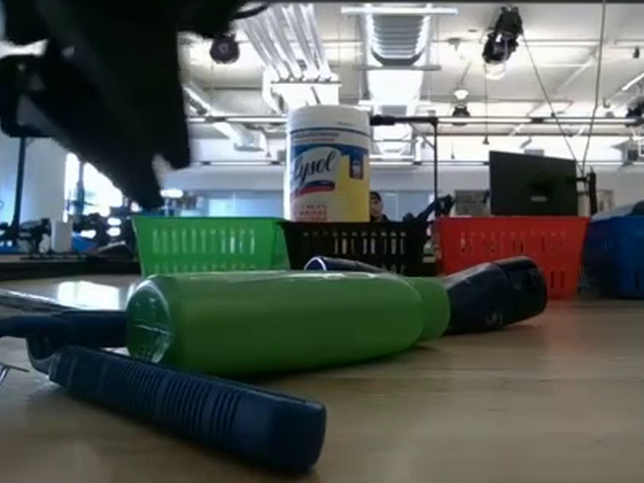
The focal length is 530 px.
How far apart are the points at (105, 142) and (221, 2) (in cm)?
9.8
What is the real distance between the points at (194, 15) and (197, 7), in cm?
0.6
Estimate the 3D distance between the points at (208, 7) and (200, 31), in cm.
1.8
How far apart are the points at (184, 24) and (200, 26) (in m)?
0.009
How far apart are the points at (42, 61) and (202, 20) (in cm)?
8.1
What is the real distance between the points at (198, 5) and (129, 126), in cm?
7.7
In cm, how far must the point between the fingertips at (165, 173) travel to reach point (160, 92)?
3.8
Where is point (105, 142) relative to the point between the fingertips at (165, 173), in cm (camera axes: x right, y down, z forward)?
-3.4, -1.5, 1.6
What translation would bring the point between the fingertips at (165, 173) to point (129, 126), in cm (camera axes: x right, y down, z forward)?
-2.8, -2.3, 2.7
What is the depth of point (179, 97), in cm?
20.7
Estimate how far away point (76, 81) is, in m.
0.249
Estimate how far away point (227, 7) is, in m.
0.285
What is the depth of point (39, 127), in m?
0.286
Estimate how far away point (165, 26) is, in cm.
20.8
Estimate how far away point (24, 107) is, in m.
0.242
